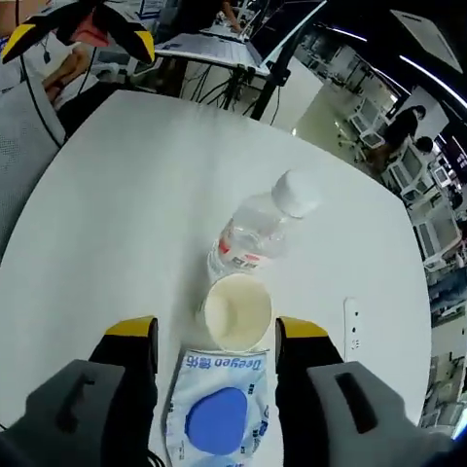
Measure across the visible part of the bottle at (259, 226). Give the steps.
True size ≈ 5.2 cm
Endpoints: (237, 210), (285, 246)
Size in the image = √((285 - 237)² + (246 - 210)²) = 60 px
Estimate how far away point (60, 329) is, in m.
0.174
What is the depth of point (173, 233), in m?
0.281
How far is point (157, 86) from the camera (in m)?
1.480
